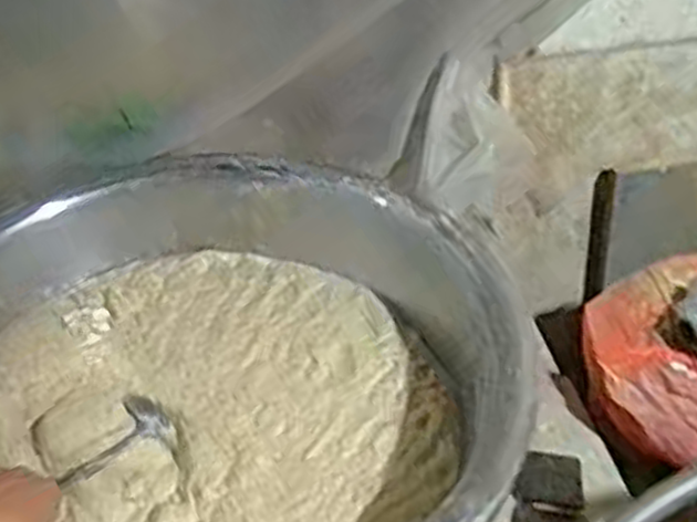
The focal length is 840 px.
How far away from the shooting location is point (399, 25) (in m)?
0.939

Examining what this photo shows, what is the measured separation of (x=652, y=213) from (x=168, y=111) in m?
0.647

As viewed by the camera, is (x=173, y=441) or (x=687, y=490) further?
(x=173, y=441)

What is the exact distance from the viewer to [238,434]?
0.807 metres

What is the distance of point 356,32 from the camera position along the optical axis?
93.7 cm

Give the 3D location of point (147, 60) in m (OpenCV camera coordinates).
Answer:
(-0.270, -0.269, 1.078)

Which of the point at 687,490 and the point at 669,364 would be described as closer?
the point at 687,490

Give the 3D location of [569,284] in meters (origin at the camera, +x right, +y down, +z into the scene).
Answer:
(0.284, 0.026, 1.179)

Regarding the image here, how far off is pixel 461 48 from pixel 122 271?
0.473 metres

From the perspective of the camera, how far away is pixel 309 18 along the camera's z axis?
109.7cm

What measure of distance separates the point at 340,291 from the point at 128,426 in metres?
0.281

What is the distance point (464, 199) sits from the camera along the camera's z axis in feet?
3.262

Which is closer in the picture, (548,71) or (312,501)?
(312,501)

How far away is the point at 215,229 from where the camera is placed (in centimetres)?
100.7

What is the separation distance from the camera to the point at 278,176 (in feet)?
3.235

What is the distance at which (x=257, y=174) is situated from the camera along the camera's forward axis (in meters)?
0.989

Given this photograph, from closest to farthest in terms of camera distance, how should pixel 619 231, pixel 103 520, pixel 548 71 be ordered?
pixel 103 520 < pixel 548 71 < pixel 619 231

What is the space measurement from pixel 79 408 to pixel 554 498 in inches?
17.96

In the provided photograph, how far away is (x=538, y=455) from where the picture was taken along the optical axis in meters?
0.864

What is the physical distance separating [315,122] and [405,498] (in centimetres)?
44.0

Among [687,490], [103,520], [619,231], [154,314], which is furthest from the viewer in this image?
[619,231]

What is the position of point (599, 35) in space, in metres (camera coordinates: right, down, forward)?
(0.288, -0.267, 1.016)

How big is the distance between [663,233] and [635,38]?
0.264m
